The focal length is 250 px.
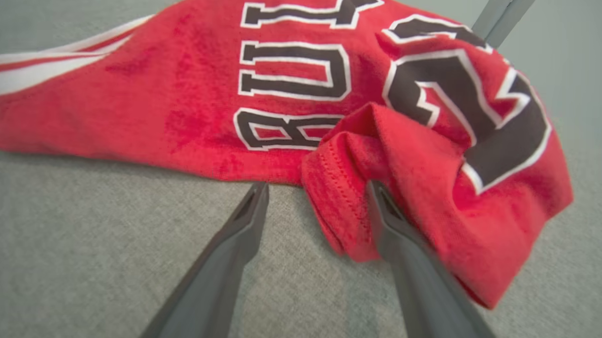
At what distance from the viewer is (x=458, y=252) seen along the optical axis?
0.079 meters

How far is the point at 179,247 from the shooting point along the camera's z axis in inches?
4.66

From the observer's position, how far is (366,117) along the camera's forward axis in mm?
106

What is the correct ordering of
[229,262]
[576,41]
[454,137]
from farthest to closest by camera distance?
[576,41] > [454,137] > [229,262]

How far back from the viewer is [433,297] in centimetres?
6.1

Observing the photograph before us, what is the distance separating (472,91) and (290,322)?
0.396ft

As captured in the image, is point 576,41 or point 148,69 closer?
point 148,69

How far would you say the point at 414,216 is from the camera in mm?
86

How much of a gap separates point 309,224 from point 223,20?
4.47 inches

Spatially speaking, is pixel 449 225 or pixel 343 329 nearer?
pixel 449 225

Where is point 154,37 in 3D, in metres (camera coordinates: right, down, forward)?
(-0.075, -0.068, 0.125)

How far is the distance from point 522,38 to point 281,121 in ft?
1.965

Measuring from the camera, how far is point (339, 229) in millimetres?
113

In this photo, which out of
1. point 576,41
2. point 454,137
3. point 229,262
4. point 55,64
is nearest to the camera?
point 229,262

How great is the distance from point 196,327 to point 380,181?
8.1cm

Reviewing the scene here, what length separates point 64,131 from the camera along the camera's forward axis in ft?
0.400

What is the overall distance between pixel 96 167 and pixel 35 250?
0.048 metres

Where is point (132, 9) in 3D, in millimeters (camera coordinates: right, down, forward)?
(-158, -150, 226)

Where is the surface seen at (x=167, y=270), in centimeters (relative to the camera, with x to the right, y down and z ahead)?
(-6.1, 4.6, 11.3)

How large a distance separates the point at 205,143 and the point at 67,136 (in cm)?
6.7

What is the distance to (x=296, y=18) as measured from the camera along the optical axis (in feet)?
0.372

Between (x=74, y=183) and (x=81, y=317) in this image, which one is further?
(x=74, y=183)

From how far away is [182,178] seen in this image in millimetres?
137
